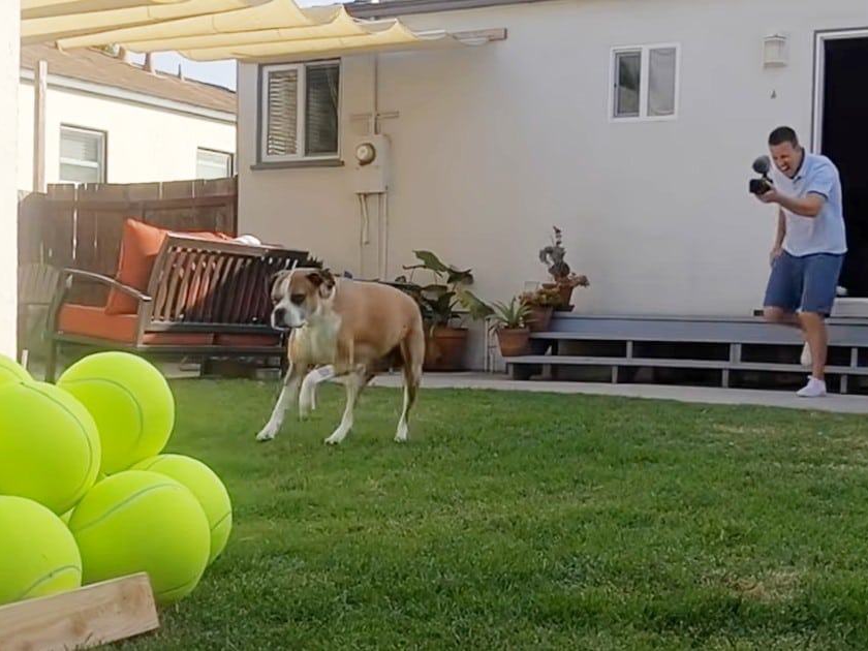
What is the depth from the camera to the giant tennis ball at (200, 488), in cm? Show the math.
Edge pixels: (146, 459), (224, 551)
Physical size across the line of sight ≈ 29.4 cm
Apparent size = √((224 - 146)² + (551 - 459)²) = 121 px
Focal length ≈ 1320 px
Distance = focal length · physical size / apparent size = 1320 · 29.4 / 121 = 320.7 cm
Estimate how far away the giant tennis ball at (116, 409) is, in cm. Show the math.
Edge pixels: (95, 353), (148, 458)
Physical size across the line of sight ≈ 28.3 cm
Apparent size = √((148 - 95)² + (458 - 353)²) = 118 px
Distance = focal length · physical size / apparent size = 1320 · 28.3 / 118 = 316.6 cm
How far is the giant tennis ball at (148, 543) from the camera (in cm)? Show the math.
Edge pixels: (68, 525), (209, 525)
Physical size across the line of sight ≈ 31.3 cm
Apparent size = 209 - 68 = 141 px
Distance = focal length · physical size / apparent size = 1320 · 31.3 / 141 = 293.0 cm
